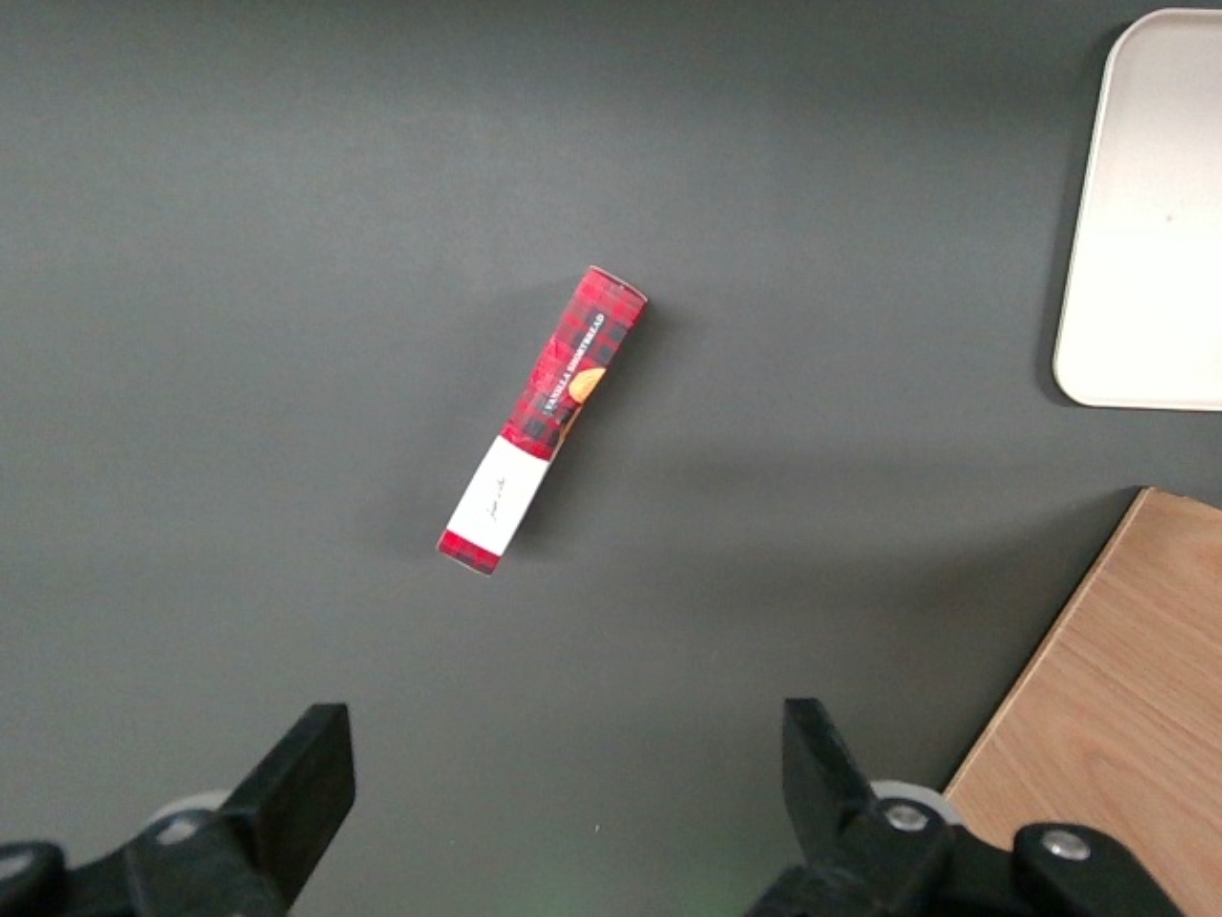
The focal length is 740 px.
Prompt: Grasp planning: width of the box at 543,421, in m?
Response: 0.04 metres

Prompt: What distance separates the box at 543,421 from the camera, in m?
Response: 0.47 metres

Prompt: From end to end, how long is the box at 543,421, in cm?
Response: 22 centimetres

